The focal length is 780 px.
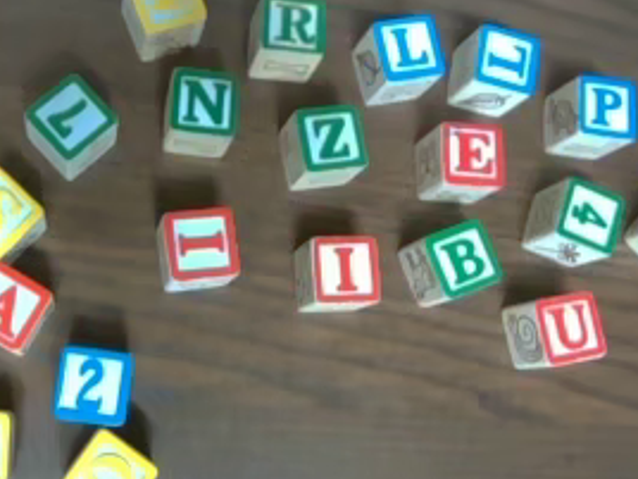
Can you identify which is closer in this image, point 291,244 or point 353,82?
point 291,244

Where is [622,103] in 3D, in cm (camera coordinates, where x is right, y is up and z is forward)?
(14.3, 6.4, 40.7)

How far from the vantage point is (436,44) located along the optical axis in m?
0.385

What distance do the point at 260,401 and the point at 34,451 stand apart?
0.343 feet

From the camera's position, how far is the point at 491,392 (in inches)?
15.34

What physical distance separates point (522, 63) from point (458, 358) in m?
0.144

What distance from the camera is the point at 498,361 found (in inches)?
15.52

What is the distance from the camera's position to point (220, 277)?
33.1 cm

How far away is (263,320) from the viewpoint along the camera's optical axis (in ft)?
1.190

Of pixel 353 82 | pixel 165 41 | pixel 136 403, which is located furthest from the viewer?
pixel 353 82

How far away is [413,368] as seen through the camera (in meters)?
0.380

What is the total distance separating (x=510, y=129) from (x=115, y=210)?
8.15 inches

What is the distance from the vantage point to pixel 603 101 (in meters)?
0.405

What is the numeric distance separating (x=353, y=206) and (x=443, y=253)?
0.052m

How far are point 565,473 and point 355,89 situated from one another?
21.3 cm

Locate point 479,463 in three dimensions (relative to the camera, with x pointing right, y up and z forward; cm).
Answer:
(7.4, -10.7, 38.1)

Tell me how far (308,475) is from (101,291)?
0.127 m

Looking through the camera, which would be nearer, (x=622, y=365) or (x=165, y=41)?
(x=165, y=41)

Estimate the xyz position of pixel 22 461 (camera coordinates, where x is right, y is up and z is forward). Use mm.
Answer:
(-129, -97, 317)

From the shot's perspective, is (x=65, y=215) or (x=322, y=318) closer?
(x=65, y=215)

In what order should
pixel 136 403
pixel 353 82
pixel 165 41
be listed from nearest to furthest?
pixel 136 403 < pixel 165 41 < pixel 353 82

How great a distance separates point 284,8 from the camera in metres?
0.366

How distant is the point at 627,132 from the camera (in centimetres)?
40.5
